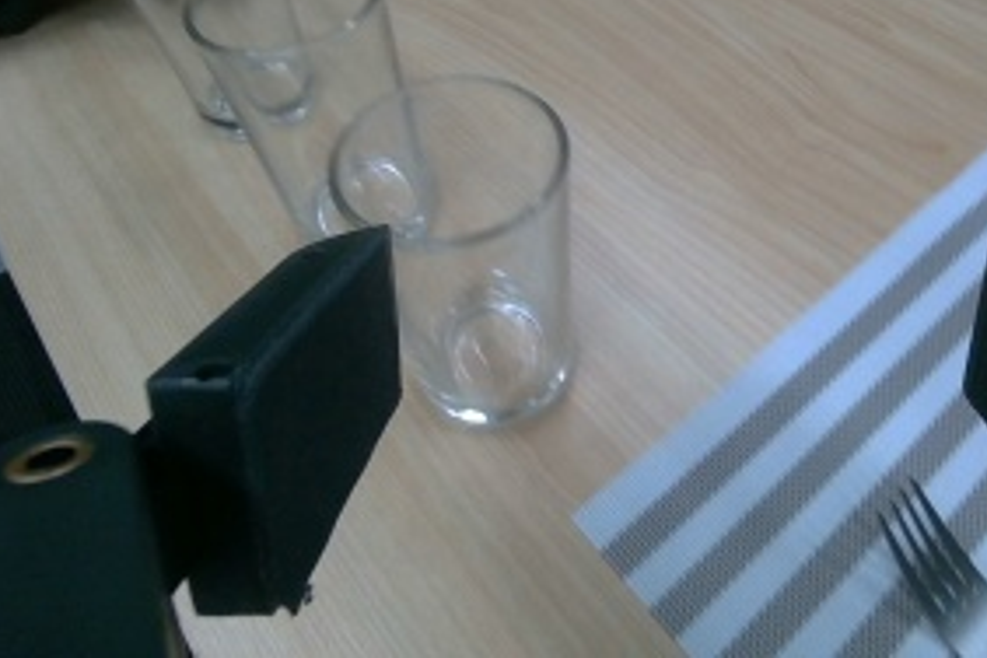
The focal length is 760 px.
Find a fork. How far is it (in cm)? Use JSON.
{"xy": [960, 589], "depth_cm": 23.1}
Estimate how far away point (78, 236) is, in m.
0.33
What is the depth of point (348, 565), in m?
0.24
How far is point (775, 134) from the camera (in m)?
0.36
